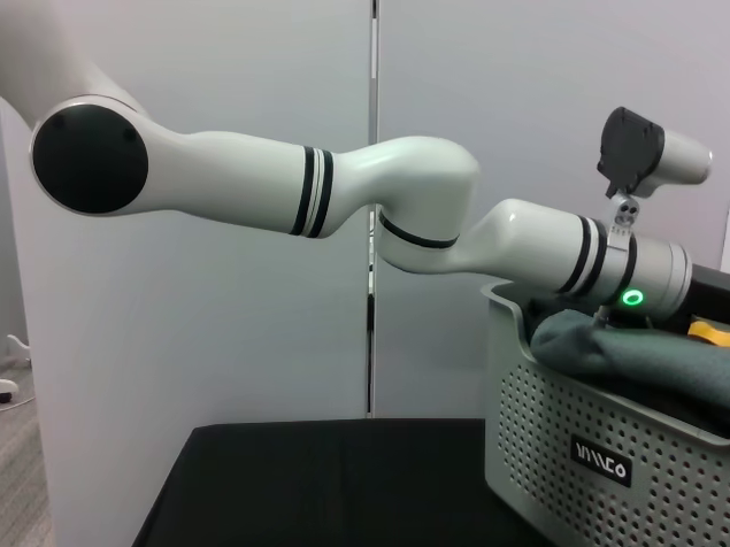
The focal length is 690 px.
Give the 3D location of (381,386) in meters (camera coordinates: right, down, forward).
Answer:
(0.018, 0.127, 0.780)

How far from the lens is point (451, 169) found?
42.9cm

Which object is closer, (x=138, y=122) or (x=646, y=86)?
(x=138, y=122)

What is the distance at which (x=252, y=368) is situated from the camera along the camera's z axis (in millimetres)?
771

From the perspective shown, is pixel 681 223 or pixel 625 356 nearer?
pixel 625 356

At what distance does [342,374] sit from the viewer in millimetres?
777

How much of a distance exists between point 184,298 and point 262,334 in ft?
0.301

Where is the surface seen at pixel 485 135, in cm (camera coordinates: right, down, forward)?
(12.4, -14.2, 71.4)

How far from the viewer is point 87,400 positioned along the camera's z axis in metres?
0.776

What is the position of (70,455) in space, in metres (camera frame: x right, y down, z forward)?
(-0.330, 0.205, 0.793)

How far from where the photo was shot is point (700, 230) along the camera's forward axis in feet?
2.513

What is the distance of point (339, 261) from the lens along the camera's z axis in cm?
74.4

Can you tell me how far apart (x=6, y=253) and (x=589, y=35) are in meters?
2.653

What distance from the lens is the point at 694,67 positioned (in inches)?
28.24

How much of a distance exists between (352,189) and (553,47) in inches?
14.71

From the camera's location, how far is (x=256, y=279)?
746 millimetres

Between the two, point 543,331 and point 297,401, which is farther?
point 297,401

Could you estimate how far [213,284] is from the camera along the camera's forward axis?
74.6cm

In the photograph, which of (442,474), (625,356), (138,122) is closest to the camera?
(138,122)

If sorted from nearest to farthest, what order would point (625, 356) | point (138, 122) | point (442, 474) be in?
point (138, 122), point (625, 356), point (442, 474)

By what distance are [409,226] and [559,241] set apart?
3.88 inches

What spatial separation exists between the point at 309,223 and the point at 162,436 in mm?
462

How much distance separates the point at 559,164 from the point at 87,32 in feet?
1.591
